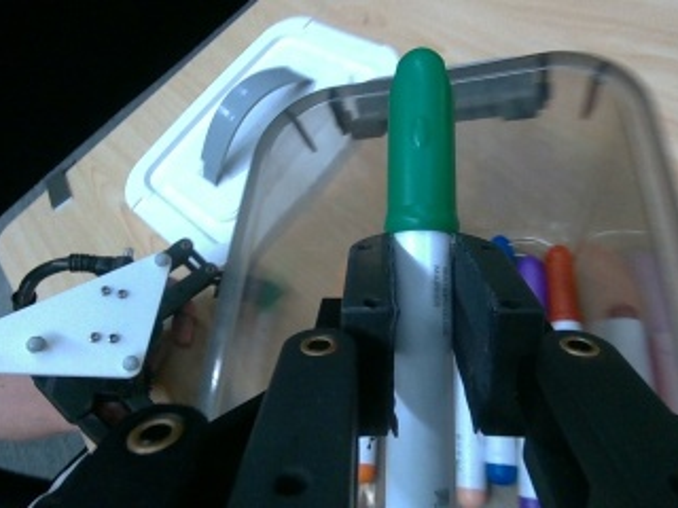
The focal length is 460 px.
(1) From the camera's point of view, which is nearer: the point at (x=409, y=426) or the point at (x=174, y=343)?
A: the point at (x=409, y=426)
B: the point at (x=174, y=343)
Solution: A
(2) What is the distance between the point at (x=363, y=85) and the point at (x=409, y=426), measured point to point?
A: 16.8 cm
B: 8.7 cm
Solution: A
(3) Between the point at (x=306, y=343) and the point at (x=414, y=87), which is at greater depth?
A: the point at (x=414, y=87)
B: the point at (x=306, y=343)
Solution: A
(4) Tell which is farther away: the point at (x=583, y=62) or the point at (x=623, y=324).
A: the point at (x=623, y=324)
B: the point at (x=583, y=62)
Solution: A
(5) dist the point at (x=414, y=87) to the point at (x=306, y=343)?
A: 8.1 cm
B: 0.8 cm
C: 3.7 cm
D: 1.7 cm
Solution: A
(6) Give me the direct distance from the point at (x=174, y=343) to the point at (x=623, y=324).
A: 28.8 cm
B: 95.8 cm
C: 52.5 cm
Solution: A
